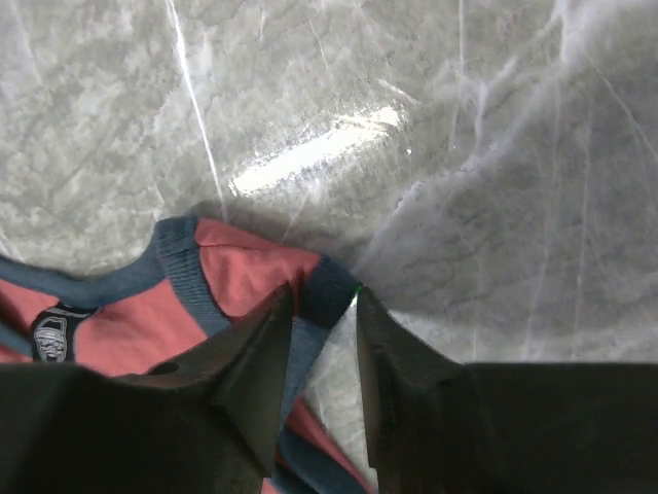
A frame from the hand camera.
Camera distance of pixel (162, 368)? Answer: Around 7.5 centimeters
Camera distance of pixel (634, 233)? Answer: Around 11.1 centimeters
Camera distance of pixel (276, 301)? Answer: Around 12.5 centimeters
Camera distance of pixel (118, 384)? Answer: Around 4.0 centimeters
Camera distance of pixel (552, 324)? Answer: Around 13.0 centimeters
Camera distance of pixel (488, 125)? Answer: Around 11.4 centimeters
